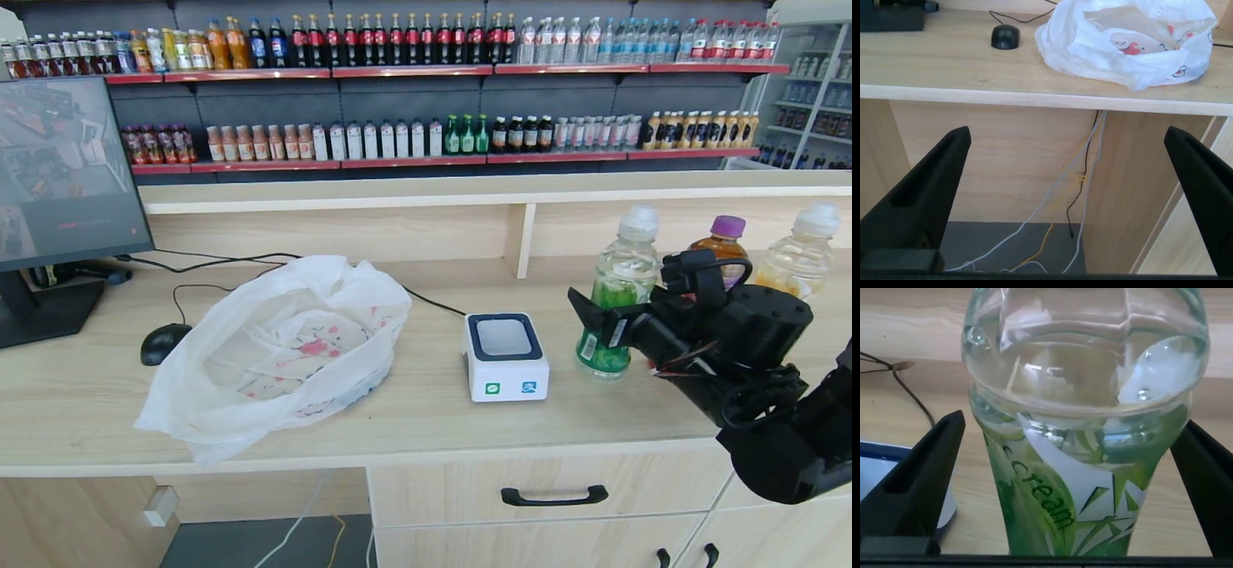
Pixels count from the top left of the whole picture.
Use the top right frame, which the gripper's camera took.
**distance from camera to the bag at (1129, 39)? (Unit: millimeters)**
It's roughly 441 millimeters from the lens.

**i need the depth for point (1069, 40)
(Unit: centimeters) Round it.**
That's 34 centimeters.

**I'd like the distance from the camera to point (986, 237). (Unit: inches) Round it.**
Somewhere near 44 inches.

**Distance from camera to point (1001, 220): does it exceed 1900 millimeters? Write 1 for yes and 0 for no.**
0

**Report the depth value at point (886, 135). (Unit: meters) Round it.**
0.81 meters, roughly.

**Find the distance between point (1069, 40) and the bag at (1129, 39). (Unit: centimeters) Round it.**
Best guess: 16 centimeters.

